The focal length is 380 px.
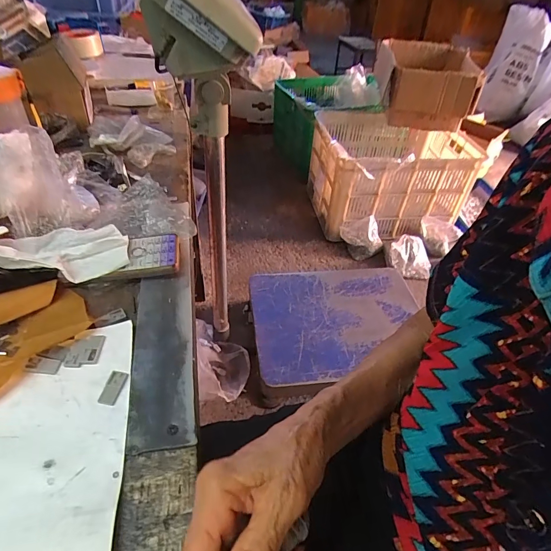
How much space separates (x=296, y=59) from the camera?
2.54m

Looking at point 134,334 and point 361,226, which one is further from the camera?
point 361,226

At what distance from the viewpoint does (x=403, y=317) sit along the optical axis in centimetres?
116.1

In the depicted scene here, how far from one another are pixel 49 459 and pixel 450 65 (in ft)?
6.68

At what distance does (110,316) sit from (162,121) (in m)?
0.57

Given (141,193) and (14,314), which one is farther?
(141,193)

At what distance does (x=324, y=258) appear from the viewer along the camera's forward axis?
153.2 centimetres

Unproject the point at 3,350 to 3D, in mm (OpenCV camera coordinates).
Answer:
(-248, 68, 347)

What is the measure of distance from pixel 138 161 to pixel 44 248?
26.5 centimetres

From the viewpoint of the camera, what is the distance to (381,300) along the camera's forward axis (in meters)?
1.20

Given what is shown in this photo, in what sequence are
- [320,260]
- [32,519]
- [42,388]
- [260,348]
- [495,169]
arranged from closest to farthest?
[32,519] → [42,388] → [260,348] → [320,260] → [495,169]

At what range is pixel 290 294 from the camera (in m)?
1.20

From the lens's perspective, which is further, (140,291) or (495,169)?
(495,169)

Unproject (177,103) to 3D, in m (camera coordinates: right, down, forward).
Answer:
(-0.225, -0.394, 0.874)

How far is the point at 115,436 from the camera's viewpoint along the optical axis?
29.3 cm

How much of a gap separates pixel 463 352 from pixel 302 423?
0.431 ft

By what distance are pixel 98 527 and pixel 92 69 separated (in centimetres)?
122.9

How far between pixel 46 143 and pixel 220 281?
0.61 meters

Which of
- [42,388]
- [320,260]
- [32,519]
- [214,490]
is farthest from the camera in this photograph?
[320,260]

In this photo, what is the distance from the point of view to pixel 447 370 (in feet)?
0.94

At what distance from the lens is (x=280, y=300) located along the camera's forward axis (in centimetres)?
118.5

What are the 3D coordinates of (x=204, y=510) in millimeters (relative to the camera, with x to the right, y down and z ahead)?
(-37, 123, 200)

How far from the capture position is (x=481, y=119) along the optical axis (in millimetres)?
2164
